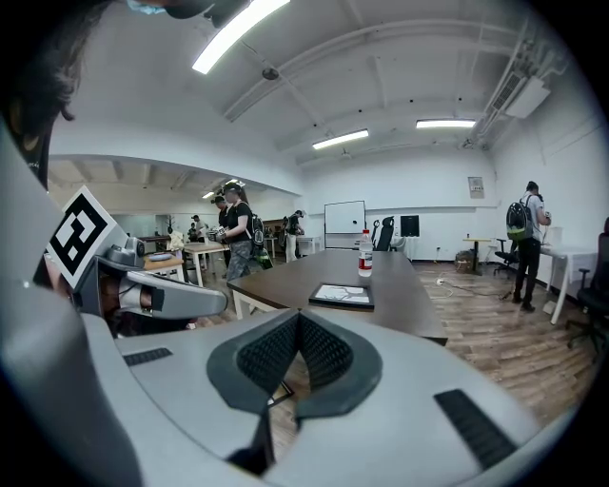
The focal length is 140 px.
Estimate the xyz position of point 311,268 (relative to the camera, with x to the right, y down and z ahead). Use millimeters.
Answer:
(52, 178, 845)

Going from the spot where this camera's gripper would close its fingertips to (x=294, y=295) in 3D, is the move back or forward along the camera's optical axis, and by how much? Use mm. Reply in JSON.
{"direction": "forward", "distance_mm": 396}

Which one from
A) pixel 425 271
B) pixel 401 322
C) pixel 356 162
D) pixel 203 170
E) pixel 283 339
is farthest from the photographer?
pixel 356 162

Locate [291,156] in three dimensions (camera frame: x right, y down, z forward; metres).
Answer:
(-0.354, -2.607, 4.155)

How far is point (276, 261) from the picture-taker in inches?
172.17

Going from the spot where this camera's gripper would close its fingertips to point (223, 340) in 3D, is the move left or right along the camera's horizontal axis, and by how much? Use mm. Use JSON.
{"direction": "left", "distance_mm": 31}

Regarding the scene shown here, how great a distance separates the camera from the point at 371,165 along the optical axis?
3.539 metres

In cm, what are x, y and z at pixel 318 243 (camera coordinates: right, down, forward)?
(49.5, 16.0, 457.7)

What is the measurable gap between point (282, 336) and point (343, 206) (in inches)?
166.81

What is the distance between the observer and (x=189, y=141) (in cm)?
182.0

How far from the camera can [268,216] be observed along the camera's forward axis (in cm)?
530.1

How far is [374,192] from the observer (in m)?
3.587

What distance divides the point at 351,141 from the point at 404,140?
139.2 centimetres

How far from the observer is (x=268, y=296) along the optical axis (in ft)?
1.634

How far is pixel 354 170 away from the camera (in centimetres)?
381.2

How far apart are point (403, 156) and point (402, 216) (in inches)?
66.75

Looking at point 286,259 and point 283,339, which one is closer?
point 283,339

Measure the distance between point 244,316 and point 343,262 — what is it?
70.9cm

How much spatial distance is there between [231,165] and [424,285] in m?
4.259

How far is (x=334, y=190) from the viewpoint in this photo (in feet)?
13.786

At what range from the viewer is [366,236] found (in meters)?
0.648

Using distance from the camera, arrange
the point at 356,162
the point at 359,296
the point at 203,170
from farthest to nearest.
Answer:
the point at 356,162 → the point at 203,170 → the point at 359,296

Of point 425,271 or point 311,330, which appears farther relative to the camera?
point 425,271

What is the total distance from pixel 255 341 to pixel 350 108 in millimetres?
3639

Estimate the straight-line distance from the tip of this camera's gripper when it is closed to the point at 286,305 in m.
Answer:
0.362

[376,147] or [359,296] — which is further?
[376,147]

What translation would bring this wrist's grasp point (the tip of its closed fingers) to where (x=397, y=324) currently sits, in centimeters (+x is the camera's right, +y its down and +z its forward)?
(24.1, 16.1, 18.1)
